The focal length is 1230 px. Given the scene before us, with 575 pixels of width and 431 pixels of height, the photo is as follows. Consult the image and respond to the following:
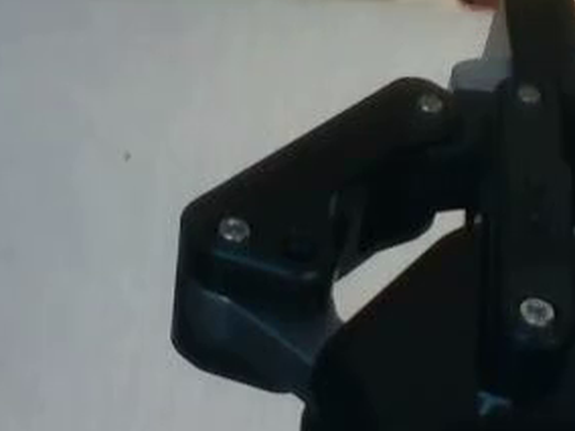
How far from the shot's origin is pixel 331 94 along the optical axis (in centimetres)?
52.1

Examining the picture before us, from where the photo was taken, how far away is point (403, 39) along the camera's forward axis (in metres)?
0.51

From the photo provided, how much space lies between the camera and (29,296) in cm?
55.7

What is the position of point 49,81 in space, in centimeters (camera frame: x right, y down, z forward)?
(-9.7, -5.5, 51.1)

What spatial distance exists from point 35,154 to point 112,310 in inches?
3.26

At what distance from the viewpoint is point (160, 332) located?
1.872 ft

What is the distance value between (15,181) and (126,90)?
0.209 ft

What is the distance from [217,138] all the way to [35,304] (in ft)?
0.38

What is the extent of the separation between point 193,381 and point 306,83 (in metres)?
0.16

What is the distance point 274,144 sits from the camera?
53.0 centimetres

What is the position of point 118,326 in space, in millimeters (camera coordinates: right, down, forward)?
(-77, 51, 567)

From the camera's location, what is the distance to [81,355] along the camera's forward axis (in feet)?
1.88

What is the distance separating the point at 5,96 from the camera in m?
0.51

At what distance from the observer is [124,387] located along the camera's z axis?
0.58m

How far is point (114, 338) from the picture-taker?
0.57 m

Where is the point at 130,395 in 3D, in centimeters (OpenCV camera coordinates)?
(-7.4, 8.5, 58.6)
